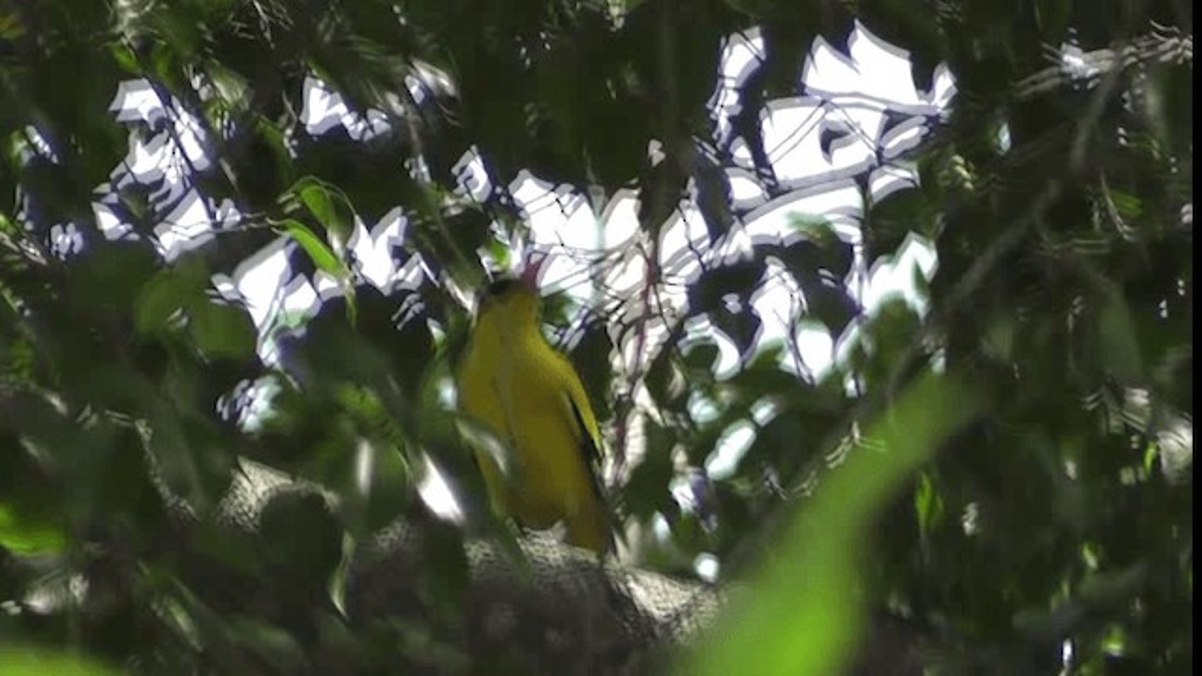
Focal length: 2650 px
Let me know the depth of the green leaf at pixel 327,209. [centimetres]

Around 192.6 cm

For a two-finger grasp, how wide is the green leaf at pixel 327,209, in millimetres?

Around 26 mm

